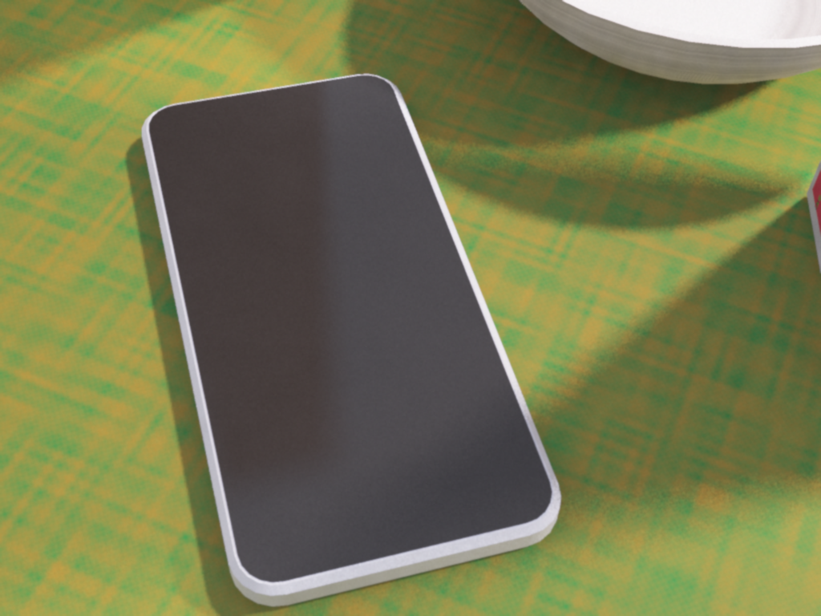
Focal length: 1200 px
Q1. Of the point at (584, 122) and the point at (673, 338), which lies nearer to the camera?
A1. Pretty sure it's the point at (673, 338).

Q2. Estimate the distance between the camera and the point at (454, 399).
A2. Close to 26.4cm.

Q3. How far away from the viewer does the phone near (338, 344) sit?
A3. Looks like 27.2cm.

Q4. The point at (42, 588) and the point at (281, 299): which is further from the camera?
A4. The point at (281, 299) sits farther back.

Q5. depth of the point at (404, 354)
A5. 27.1cm.

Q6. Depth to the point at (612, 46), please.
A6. It's about 30.8cm away.

